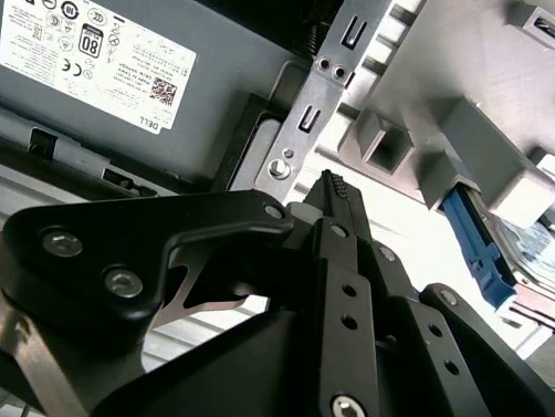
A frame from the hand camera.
From the camera, how far is point (21, 311)? No need to be exact. Answer in a sentence.
The distance from the camera to point (21, 311) is 3 in.

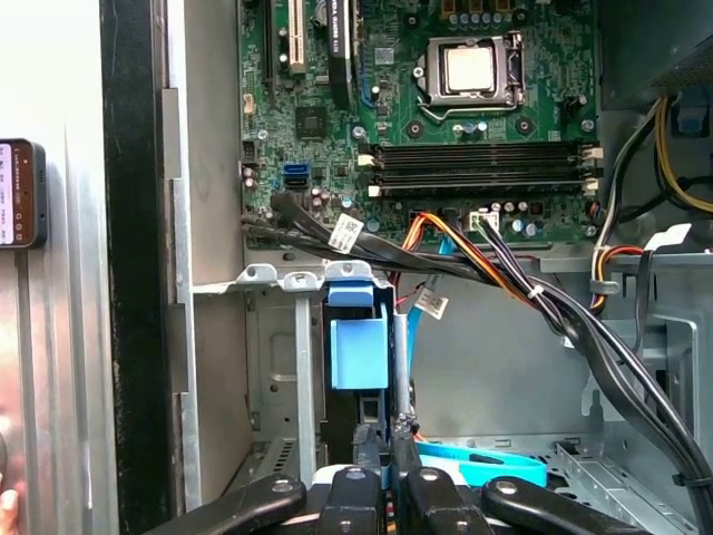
From the camera, how far is point (315, 328)? No need to be exact. Answer in a sentence.
The distance from the camera to point (315, 328) is 7 in.

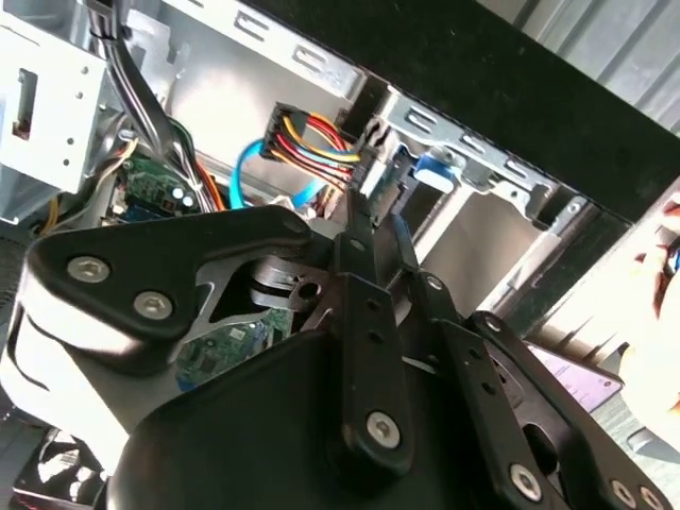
From the camera, how far is point (251, 451)? No need to be exact. Answer in a sentence.
The distance from the camera to point (251, 451) is 2 in.

